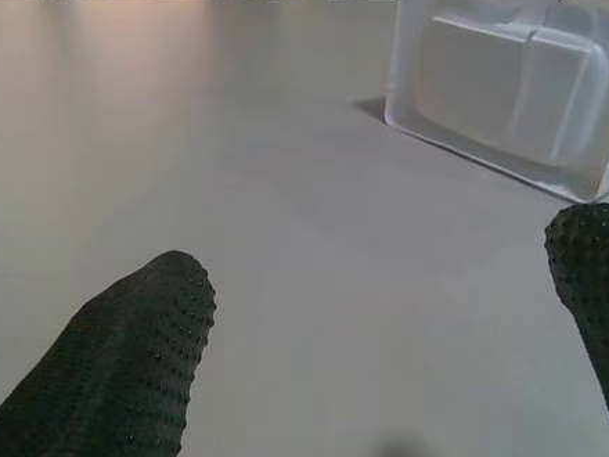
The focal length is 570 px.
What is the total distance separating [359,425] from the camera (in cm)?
16.2

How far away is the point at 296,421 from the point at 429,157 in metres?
0.198

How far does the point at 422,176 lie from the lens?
0.300m

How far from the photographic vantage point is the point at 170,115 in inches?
14.35

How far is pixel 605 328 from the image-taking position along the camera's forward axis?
0.260ft

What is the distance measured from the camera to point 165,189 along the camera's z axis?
0.282m

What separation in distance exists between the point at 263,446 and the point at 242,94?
291 mm

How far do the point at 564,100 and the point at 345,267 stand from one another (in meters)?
0.139

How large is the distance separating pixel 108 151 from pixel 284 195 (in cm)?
10.9

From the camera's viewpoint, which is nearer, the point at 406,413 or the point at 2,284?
the point at 406,413

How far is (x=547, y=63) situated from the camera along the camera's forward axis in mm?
263

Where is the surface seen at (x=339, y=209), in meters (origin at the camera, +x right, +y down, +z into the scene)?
(0.017, -0.009, 0.268)

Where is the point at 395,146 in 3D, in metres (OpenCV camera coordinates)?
(0.054, -0.049, 0.332)

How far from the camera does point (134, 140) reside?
330mm

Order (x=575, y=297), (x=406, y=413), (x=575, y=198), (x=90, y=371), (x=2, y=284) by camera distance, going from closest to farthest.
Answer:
1. (x=90, y=371)
2. (x=575, y=297)
3. (x=406, y=413)
4. (x=2, y=284)
5. (x=575, y=198)

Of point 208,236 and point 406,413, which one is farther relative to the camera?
point 208,236

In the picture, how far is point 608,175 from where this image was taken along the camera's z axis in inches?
10.42

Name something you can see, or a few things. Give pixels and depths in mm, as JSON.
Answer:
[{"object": "tray", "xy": [522, 74], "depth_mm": 273}]
